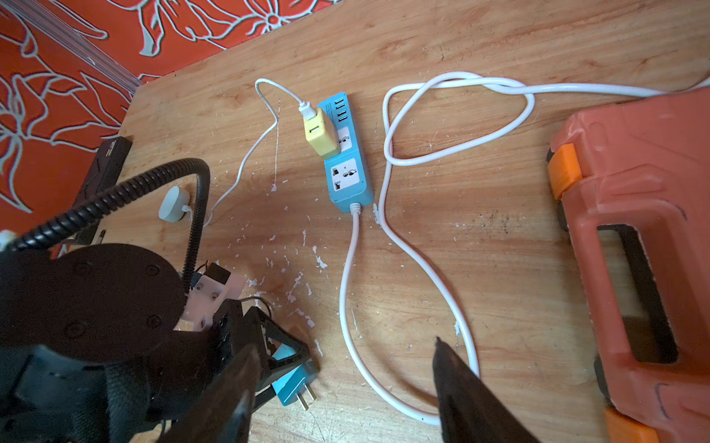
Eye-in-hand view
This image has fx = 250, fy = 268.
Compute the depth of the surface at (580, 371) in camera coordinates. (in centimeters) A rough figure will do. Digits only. 20
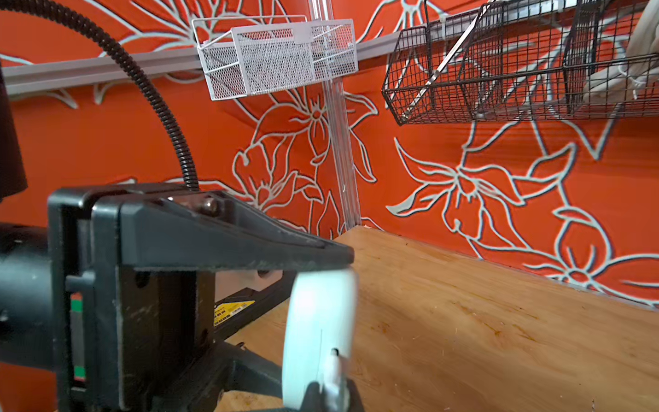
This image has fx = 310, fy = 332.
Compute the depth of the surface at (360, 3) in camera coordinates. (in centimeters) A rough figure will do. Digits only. 65
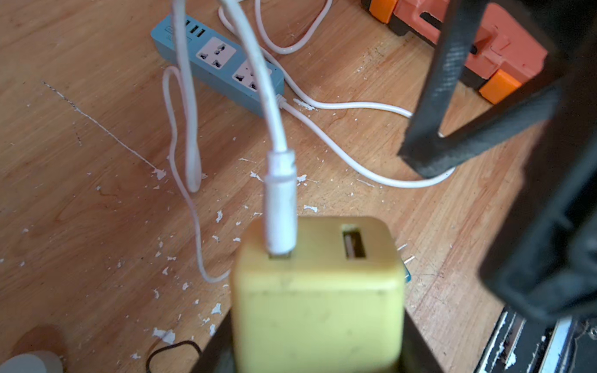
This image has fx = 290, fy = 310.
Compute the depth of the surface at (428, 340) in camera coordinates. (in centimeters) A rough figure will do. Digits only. 29
